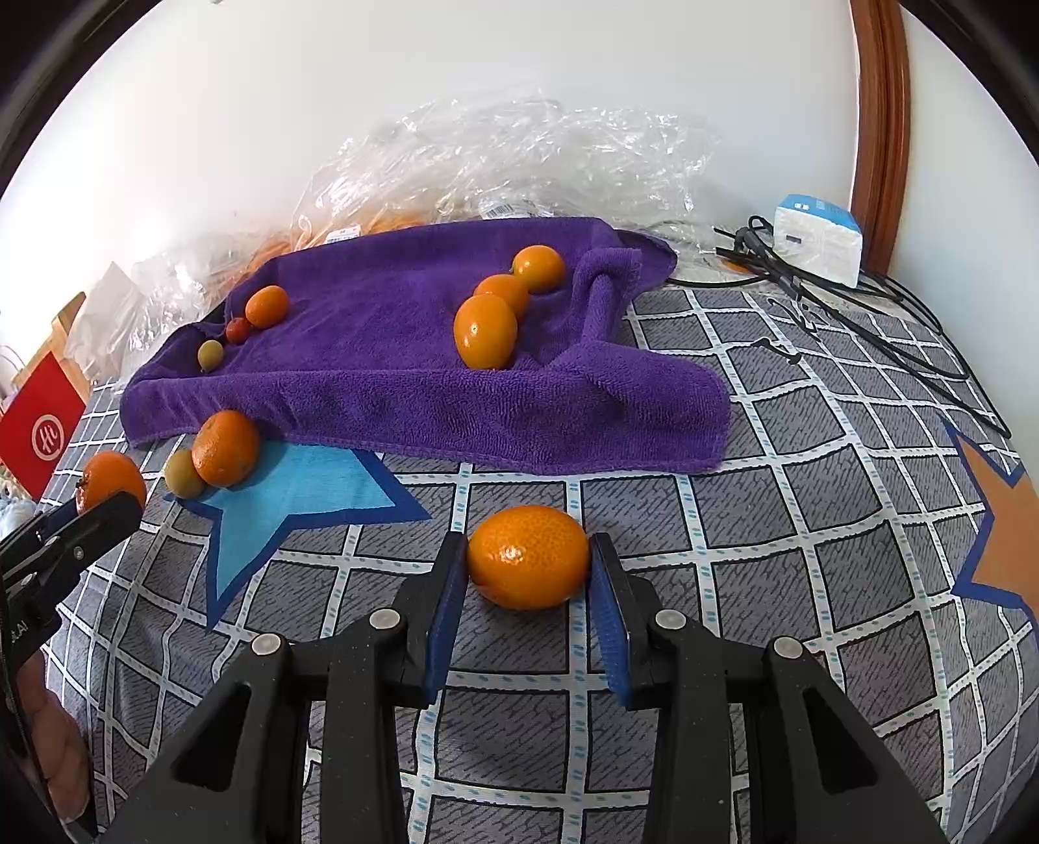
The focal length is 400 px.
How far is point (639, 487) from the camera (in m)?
0.145
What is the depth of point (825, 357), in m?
0.186
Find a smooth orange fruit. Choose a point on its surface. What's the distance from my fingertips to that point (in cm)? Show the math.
Where the fingertips would meet: pixel (530, 551), depth ≈ 12.9 cm
Smooth orange fruit: pixel (526, 557), depth ≈ 10.1 cm
Forward = object depth - fingertip depth = 10.1 - 12.9 = -2.8 cm
Right of the fingertips ≈ -0.1 cm
Down from the fingertips ≈ -0.6 cm
Total distance = √(forward² + right² + down²) = √((-2.8)² + (-0.1)² + (-0.6)²) = 2.9 cm
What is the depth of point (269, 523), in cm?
14.9
